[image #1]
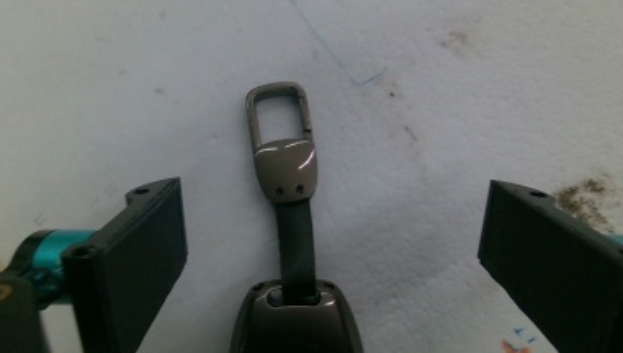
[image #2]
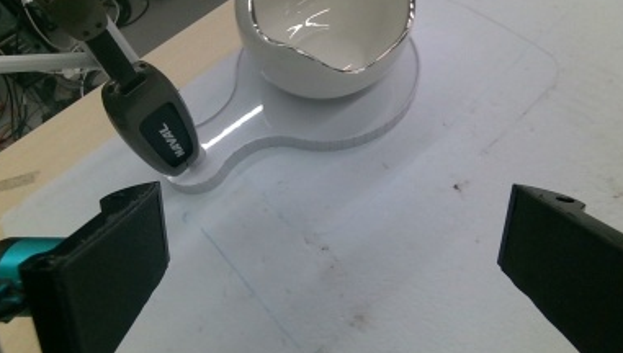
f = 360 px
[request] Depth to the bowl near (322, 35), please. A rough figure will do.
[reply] Looks like 0.32 m.
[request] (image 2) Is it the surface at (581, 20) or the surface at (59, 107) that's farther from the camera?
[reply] The surface at (59, 107), I'd say.
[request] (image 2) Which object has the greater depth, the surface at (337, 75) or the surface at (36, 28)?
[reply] The surface at (36, 28), I'd say.
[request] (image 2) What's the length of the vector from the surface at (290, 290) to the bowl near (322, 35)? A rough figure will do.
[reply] About 0.22 m, straight-line.
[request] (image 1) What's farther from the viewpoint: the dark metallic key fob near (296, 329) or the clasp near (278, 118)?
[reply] Looks like the clasp.
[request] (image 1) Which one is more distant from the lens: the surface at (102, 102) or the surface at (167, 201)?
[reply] The farther one is the surface at (102, 102).
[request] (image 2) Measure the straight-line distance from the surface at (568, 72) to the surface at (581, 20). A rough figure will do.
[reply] Just about 0.07 m.
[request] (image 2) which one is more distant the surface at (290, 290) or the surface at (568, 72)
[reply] The surface at (568, 72) is further away.
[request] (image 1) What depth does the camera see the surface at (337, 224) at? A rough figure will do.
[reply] Its depth is about 0.12 m.
